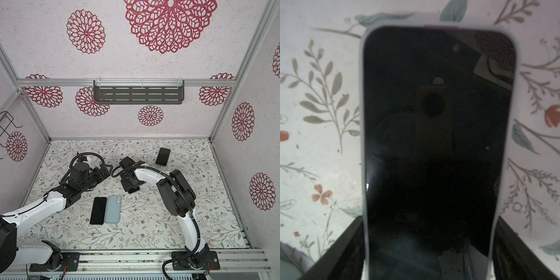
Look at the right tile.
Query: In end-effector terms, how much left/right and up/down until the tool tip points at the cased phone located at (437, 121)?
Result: 0.6 centimetres right and 5.6 centimetres up, roughly.
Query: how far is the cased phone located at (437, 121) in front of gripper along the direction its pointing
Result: 1.8 centimetres.
